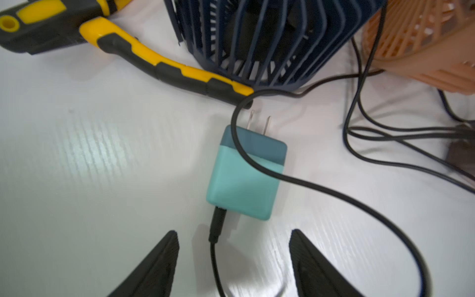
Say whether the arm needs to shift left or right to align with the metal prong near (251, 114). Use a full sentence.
Horizontally, the metal prong near (251, 114) is offset from the gripper to the right.
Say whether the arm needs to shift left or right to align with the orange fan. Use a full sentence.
Horizontally, the orange fan is offset from the gripper to the right.
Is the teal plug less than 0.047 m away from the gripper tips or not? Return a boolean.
true
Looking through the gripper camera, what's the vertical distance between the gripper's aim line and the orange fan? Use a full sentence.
In the gripper's frame, the orange fan sits relative to its pointing line, up or down, at 0.091 m up.
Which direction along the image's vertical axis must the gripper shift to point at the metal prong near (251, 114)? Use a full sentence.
In the wrist camera frame, the gripper points at the metal prong near (251, 114) by going up.
